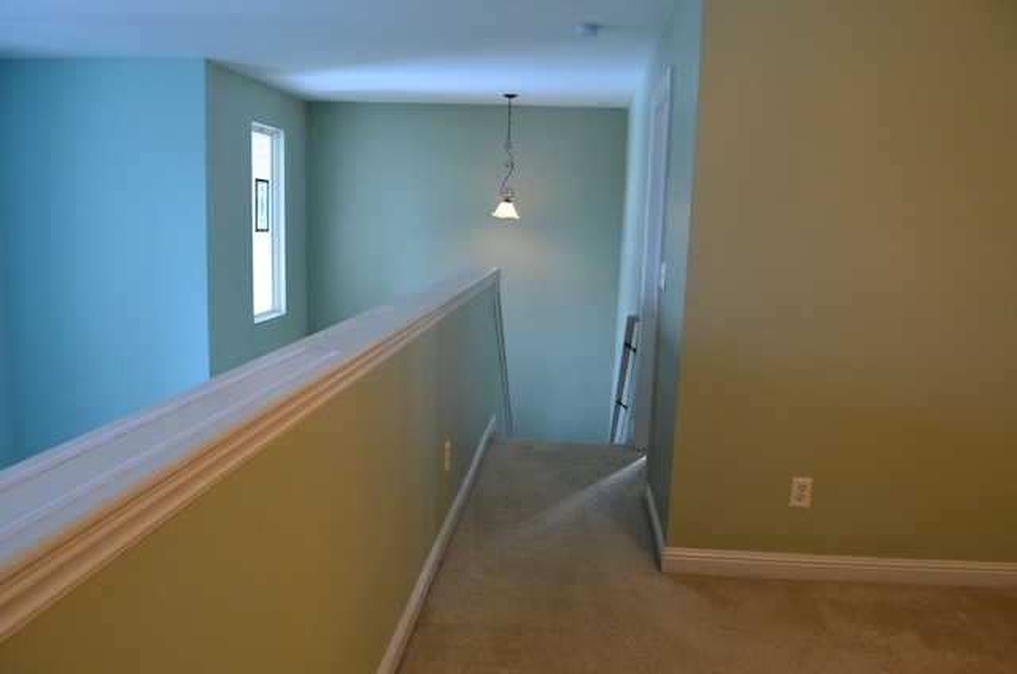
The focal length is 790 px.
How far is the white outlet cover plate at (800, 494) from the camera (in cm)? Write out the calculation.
Edge pixels: (801, 476), (801, 508)
Actual size ≈ 11.0 cm
Size in pixels = 508 − 476 = 32 px
Depth = focal length × actual size / size in pixels = 790 × 11.0 / 32 = 271.6 cm
